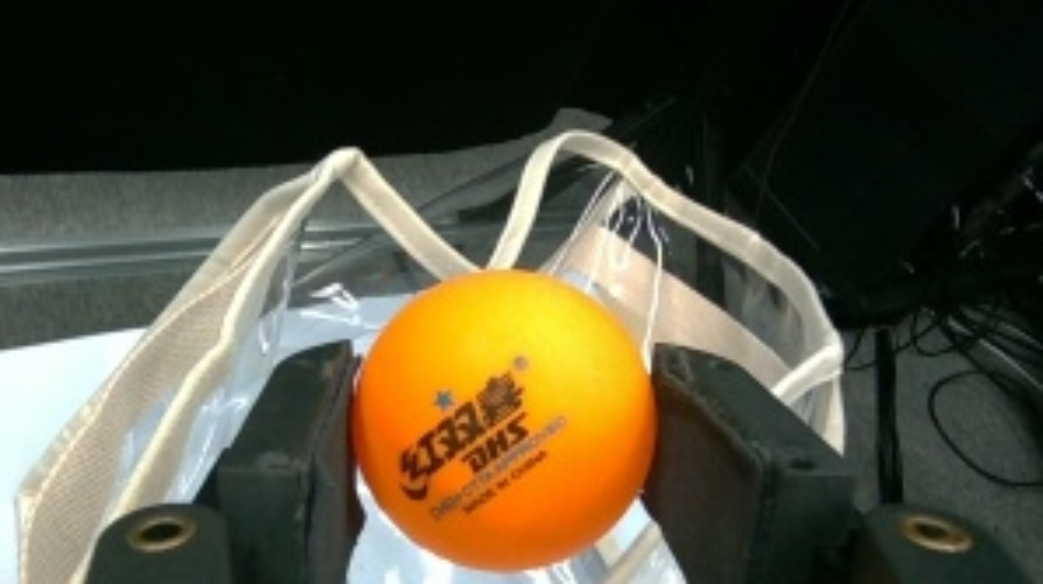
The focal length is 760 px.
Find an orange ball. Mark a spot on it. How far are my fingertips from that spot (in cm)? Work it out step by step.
Where the fingertips would meet: at (499, 403), depth ≈ 11.2 cm
Orange ball: at (505, 417), depth ≈ 8.4 cm
Forward = object depth - fingertip depth = 8.4 - 11.2 = -2.8 cm
Right of the fingertips ≈ -0.2 cm
Down from the fingertips ≈ 0.0 cm
Total distance = sqrt(forward^2 + right^2 + down^2) = sqrt((-2.8)^2 + (-0.2)^2 + 0.0^2) = 2.8 cm
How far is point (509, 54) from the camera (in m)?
1.320
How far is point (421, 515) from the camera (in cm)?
8.8
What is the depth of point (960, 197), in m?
1.331
